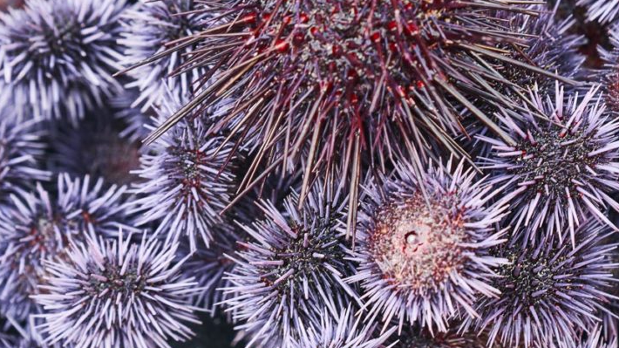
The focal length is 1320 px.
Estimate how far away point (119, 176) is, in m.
0.62
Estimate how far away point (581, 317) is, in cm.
54.0
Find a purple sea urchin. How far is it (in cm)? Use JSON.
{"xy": [426, 244], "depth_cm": 50.3}
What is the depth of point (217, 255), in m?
0.58
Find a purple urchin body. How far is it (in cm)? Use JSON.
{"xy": [51, 52], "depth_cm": 58.6}
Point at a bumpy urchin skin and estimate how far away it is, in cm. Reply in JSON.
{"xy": [354, 30], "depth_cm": 50.4}
